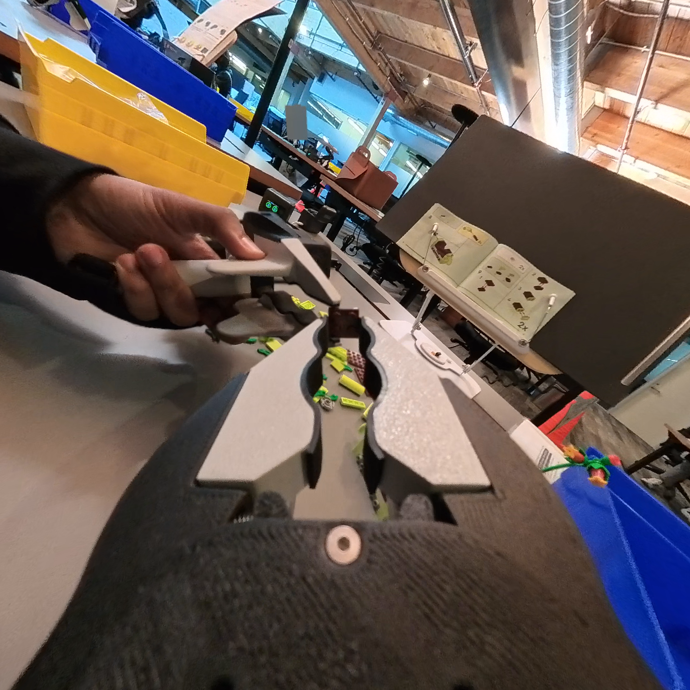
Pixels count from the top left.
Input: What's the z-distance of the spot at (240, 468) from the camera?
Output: 0.066 m
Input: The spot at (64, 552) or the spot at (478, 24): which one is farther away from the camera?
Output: The spot at (478, 24)
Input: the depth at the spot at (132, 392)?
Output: 0.201 m
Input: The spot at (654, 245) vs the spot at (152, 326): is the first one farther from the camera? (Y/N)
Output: Y
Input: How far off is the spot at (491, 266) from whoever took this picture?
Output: 0.470 m
